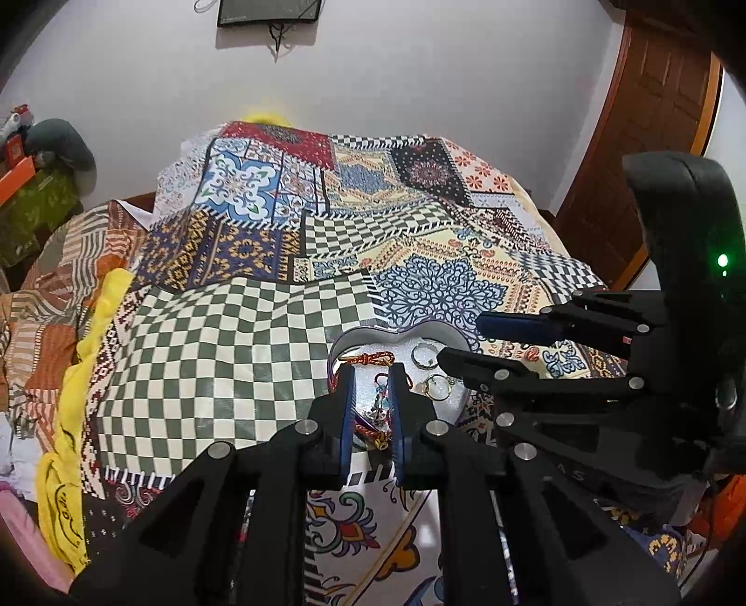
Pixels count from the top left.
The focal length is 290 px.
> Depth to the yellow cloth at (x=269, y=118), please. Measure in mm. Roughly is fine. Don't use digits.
One thousand eight millimetres
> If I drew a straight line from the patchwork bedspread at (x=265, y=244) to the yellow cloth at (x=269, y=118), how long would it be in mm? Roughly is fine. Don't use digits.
One thousand forty-one millimetres
